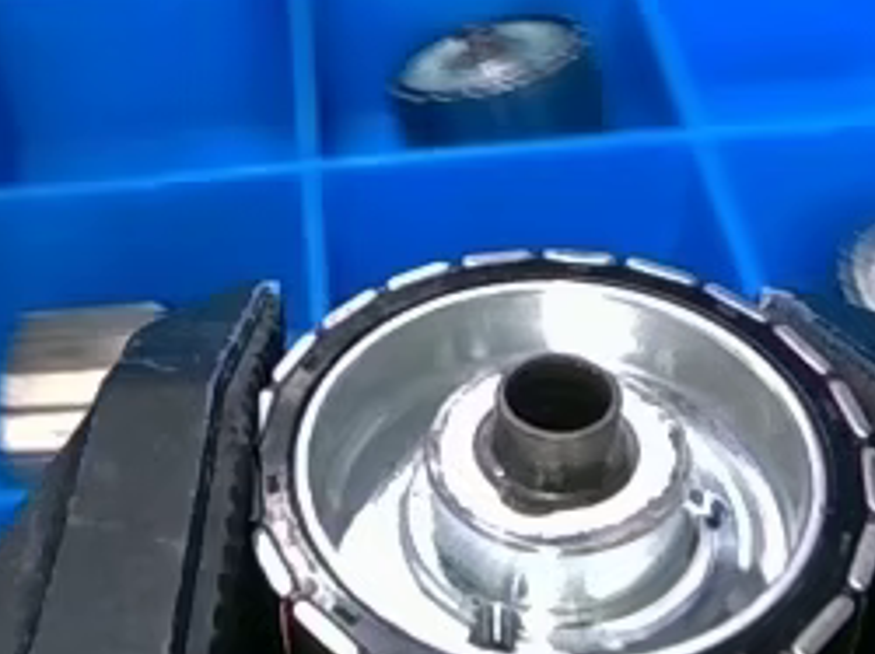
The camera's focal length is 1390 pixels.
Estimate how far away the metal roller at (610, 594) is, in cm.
7.1
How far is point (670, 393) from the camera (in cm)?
8.3
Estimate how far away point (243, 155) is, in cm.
22.7
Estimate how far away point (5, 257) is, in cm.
19.1
